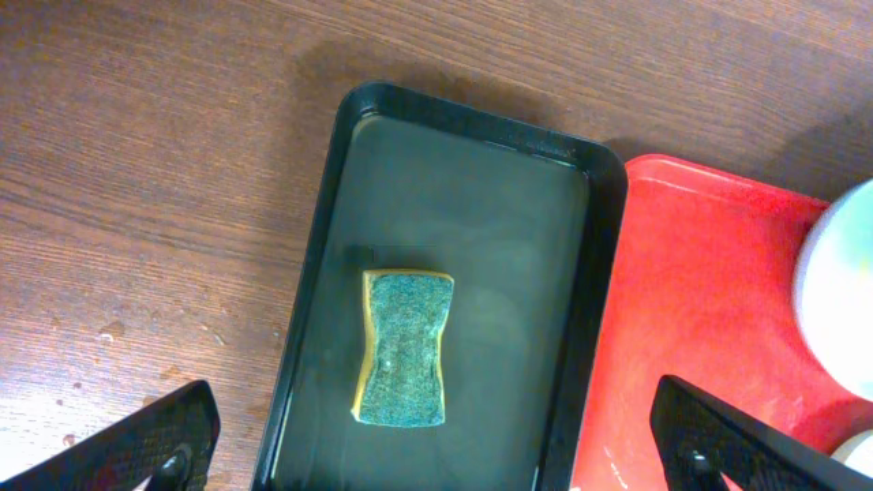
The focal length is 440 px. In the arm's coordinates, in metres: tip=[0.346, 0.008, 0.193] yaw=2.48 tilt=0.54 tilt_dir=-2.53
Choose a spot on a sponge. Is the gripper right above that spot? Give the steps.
Sponge: pixel (407, 293)
Going straight down, the gripper lands at: (385, 319)
Error right in the image: about 0.013 m
Error up in the image: about 0.015 m
Image right, in the arm's axes = (cos(yaw), sin(yaw)) = (cos(2.48), sin(2.48)) = (-0.789, 0.614)
Image up, in the arm's axes = (-sin(yaw), cos(yaw)) = (-0.614, -0.789)
Move = error right * image right + error up * image up = 0.013 * (-0.789, 0.614) + 0.015 * (-0.614, -0.789) = (-0.019, -0.004) m
Target = tip + move = (0.346, 0.008) + (-0.019, -0.004) = (0.327, 0.004) m
Length of the move = sqrt((-0.019)^2 + (-0.004)^2) = 0.019 m
Lined up (within 0.02 m)? 0.019 < 0.02, so yes
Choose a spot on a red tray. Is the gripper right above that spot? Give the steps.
Red tray: pixel (699, 315)
Going straight down, the gripper lands at: (385, 319)
Error right in the image: about 0.240 m
Error up in the image: about -0.003 m
Image right, in the arm's axes = (cos(yaw), sin(yaw)) = (cos(2.48), sin(2.48)) = (-0.789, 0.614)
Image up, in the arm's axes = (-sin(yaw), cos(yaw)) = (-0.614, -0.789)
Move = error right * image right + error up * image up = 0.240 * (-0.789, 0.614) + (-0.003) * (-0.614, -0.789) = (-0.188, 0.150) m
Target = tip + move = (0.346, 0.008) + (-0.188, 0.150) = (0.158, 0.158) m
Length of the move = sqrt((-0.188)^2 + 0.150^2) = 0.241 m
Lined up (within 0.02 m)? 0.241 >= 0.02, so no
